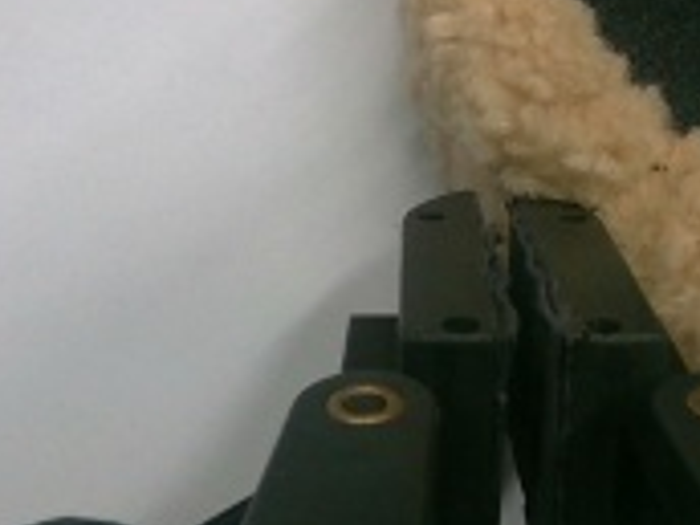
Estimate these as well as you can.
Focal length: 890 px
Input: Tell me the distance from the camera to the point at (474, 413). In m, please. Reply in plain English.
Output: I'd say 0.077 m.
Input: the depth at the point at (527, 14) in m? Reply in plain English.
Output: Somewhere near 0.102 m.
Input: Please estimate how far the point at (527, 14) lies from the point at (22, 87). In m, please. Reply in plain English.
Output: That's roughly 0.075 m.
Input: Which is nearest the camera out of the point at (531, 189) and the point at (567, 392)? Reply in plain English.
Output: The point at (567, 392) is nearer.
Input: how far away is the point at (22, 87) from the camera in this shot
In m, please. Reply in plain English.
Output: The camera is 0.134 m from the point at (22, 87).
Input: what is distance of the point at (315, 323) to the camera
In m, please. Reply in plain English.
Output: I'd estimate 0.115 m.
